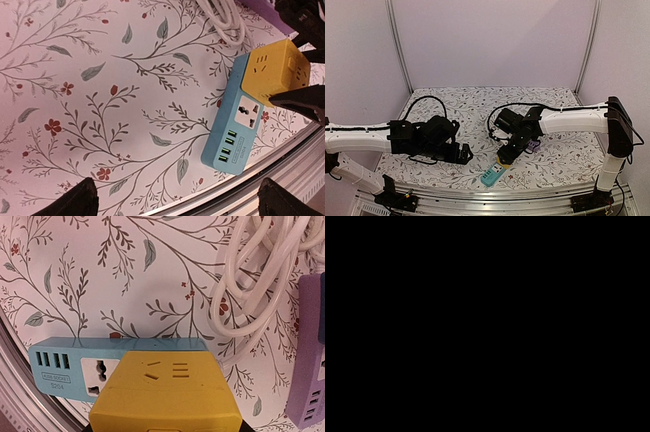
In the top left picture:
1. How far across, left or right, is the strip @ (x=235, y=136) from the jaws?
right 68 millimetres
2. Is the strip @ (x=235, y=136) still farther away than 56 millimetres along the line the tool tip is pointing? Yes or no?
yes
